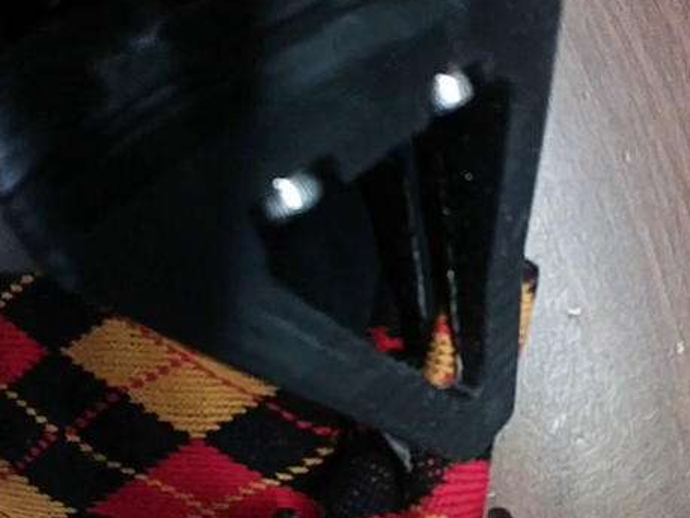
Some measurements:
[request] Checking: how far is the spot at pixel [460, 443] from my camera right now, in inches? Just the number.
[reply] 3.2
[request] is the spot at pixel [467, 198] more distant from the lens than the spot at pixel [645, 188]
[reply] Nope.
[request] depth check: the spot at pixel [439, 369] vs the spot at pixel [265, 482], which is farther
[reply] spot at pixel [265, 482]
[request] How far from the camera would you say the spot at pixel [576, 423] is, in inches? Just the number.
[reply] 4.2
[request] Find the depth of the spot at pixel [651, 301]. In inches, please. Just the number.
[reply] 4.2
